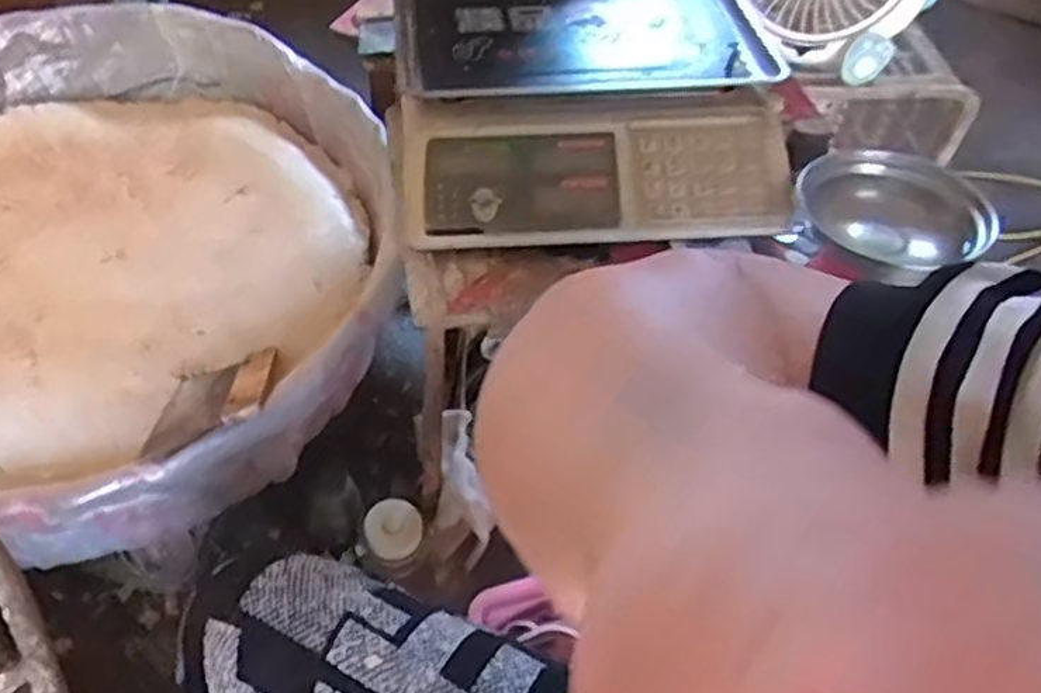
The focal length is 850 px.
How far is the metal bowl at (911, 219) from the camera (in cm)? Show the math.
Edge pixels: (795, 182), (1000, 233)
True size ≈ 18.0 cm
Size in pixels = √((1000 - 795)² + (233 - 182)²) = 211 px
Depth = focal length × true size / size in pixels = 850 × 18.0 / 211 = 72.5 cm
